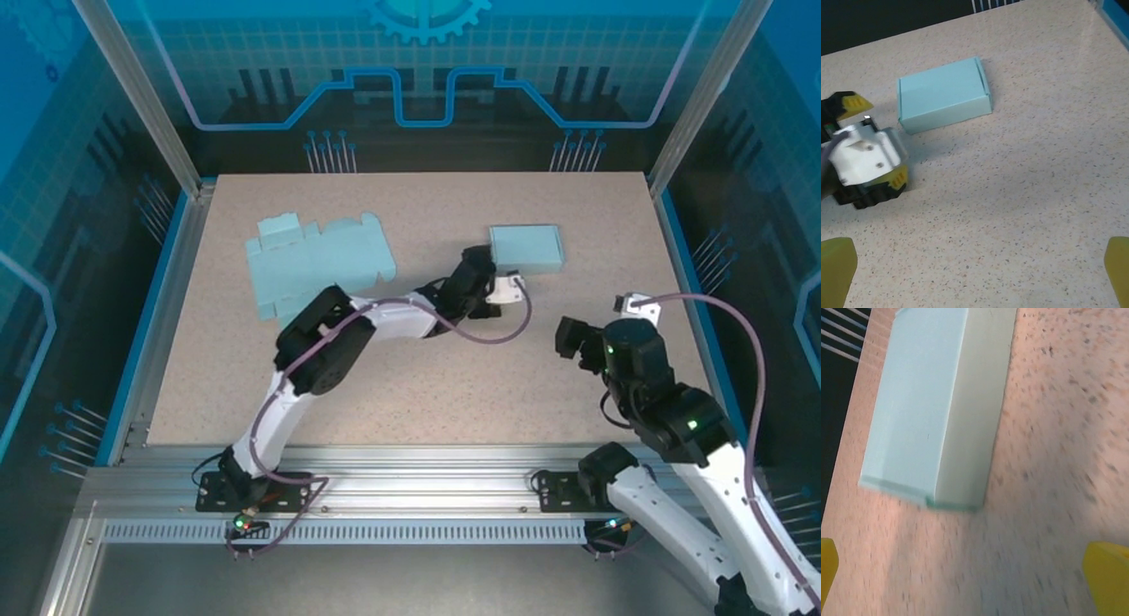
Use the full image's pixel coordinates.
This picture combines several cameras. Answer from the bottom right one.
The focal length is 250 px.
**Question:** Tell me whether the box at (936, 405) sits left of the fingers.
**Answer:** Yes

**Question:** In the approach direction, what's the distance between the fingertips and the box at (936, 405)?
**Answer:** About 7.5 cm

